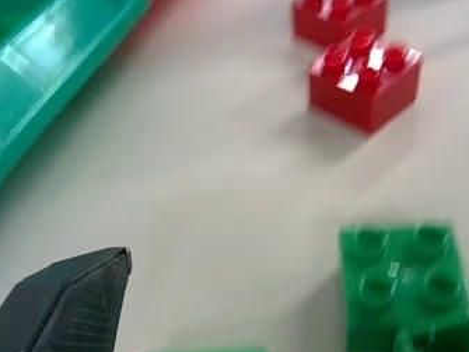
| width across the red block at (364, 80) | 4 centimetres |
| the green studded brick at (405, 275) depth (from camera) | 14 centimetres |
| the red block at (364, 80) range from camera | 20 centimetres |
